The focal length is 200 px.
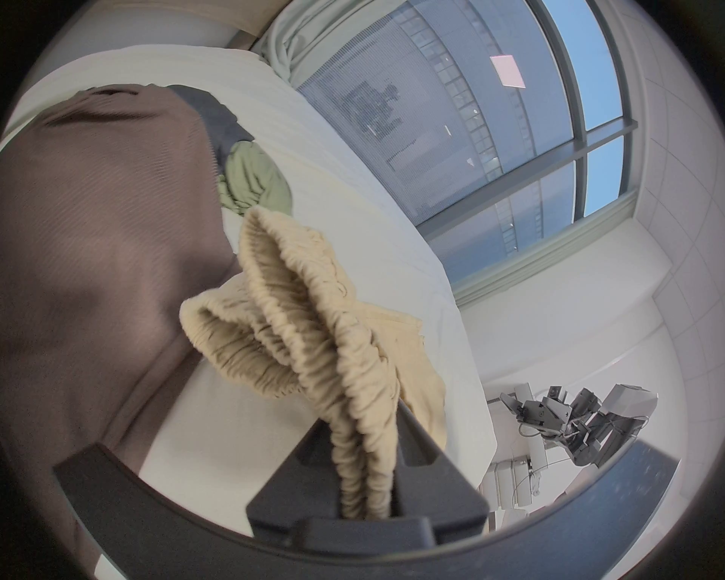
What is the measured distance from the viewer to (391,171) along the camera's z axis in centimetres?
117.1

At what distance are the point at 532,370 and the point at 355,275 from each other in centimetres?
249.2

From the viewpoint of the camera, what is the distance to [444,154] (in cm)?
106.7

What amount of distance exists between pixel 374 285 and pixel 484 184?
147.4 cm

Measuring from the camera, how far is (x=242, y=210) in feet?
0.650

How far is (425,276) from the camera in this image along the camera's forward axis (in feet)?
2.710

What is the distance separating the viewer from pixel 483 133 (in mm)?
926

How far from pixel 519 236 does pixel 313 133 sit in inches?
76.27

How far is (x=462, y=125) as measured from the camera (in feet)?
2.943

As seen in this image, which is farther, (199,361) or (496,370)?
(496,370)

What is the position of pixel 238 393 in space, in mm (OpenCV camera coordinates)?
(-98, 81, 129)

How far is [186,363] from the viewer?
97 millimetres

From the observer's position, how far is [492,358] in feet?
6.232

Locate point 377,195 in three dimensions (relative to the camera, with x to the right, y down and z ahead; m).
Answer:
(0.069, -0.422, 0.808)

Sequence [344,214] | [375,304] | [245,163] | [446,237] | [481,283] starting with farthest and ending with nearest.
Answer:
[481,283] → [446,237] → [344,214] → [375,304] → [245,163]

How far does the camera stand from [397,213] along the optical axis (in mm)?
1014

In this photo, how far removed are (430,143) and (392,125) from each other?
26.9 cm

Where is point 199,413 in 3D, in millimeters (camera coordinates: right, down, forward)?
(-114, 86, 99)

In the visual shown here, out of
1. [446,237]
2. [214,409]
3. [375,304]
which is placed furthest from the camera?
[446,237]

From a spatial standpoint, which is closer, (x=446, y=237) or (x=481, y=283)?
(x=446, y=237)

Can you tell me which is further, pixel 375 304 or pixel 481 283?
pixel 481 283

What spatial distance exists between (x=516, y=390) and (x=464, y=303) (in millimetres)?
1194

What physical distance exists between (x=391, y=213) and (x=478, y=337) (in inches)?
73.48
